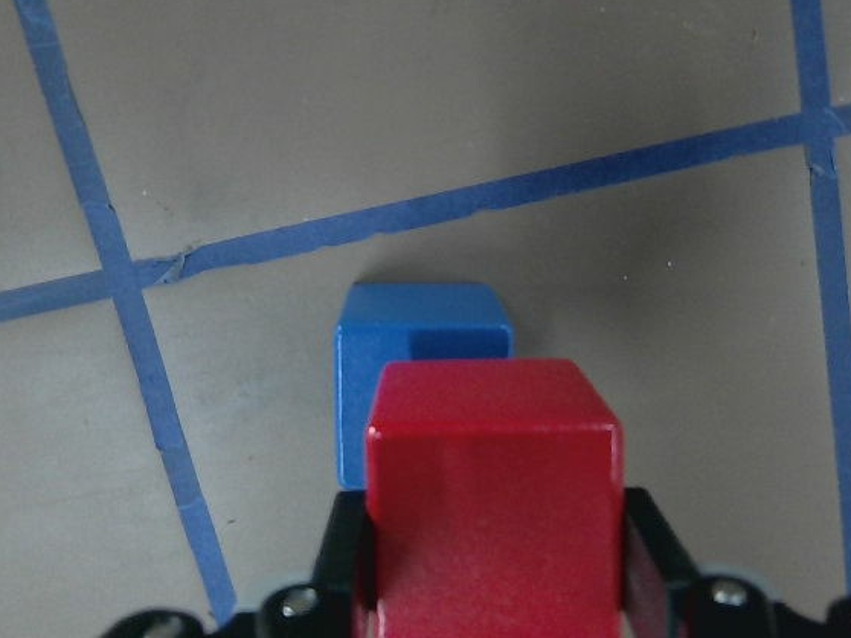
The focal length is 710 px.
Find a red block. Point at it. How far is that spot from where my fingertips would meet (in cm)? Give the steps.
Where the fingertips would meet: pixel (489, 527), depth ≈ 16.0 cm
Red block: pixel (497, 492), depth ≈ 14.2 cm
Ahead = object depth - fingertip depth = 14.2 - 16.0 = -1.8 cm
Right of the fingertips ≈ 0.0 cm
Down from the fingertips ≈ -1.4 cm
Straight-line distance = √(ahead² + right² + down²) = √((-1.8)² + 0.0² + (-1.4)²) = 2.3 cm
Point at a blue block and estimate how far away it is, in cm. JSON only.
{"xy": [389, 324], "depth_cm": 19.4}
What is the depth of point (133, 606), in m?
0.261
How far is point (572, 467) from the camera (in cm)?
14.2
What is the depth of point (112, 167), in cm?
22.7
